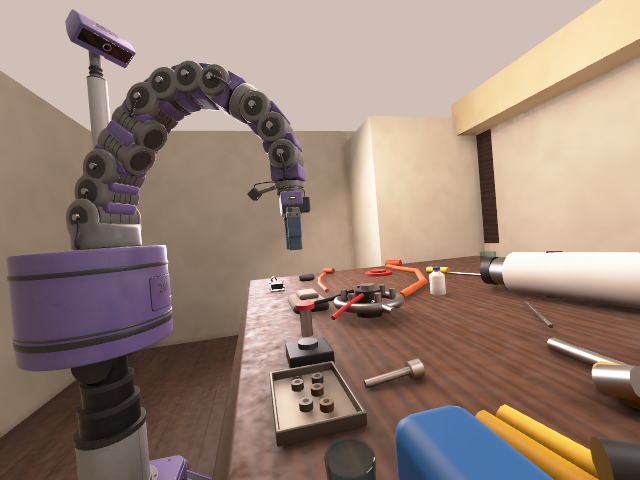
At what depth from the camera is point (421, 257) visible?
3.010m

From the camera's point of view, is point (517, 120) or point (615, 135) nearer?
point (615, 135)

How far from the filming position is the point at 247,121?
27.42 inches

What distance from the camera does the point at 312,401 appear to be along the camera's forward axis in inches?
20.57

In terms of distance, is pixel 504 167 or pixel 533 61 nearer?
pixel 533 61

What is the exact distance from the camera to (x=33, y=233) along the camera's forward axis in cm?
215.4

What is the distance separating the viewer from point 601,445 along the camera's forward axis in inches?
11.23

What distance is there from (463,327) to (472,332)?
48 mm

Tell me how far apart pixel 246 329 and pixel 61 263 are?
58.9 cm

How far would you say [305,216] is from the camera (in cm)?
355.1

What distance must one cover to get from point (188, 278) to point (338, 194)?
80.62 inches

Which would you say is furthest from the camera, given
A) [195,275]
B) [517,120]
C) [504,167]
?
[195,275]

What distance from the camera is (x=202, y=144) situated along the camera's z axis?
10.800 ft

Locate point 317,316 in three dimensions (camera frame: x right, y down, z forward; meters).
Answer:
(-0.010, 0.308, 1.151)

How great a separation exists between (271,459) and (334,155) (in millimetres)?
3523

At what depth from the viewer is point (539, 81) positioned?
2203mm

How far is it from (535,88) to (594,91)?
1.189 feet

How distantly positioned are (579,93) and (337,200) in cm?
236.5

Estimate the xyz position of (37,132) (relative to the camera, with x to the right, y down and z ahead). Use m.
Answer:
(-2.257, -0.859, 2.283)

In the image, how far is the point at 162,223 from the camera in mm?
3192

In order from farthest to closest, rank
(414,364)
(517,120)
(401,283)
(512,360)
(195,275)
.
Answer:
(195,275), (517,120), (401,283), (512,360), (414,364)

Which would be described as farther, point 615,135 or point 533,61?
point 533,61

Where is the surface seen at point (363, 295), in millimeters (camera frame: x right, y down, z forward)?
(160, 204, 1052)
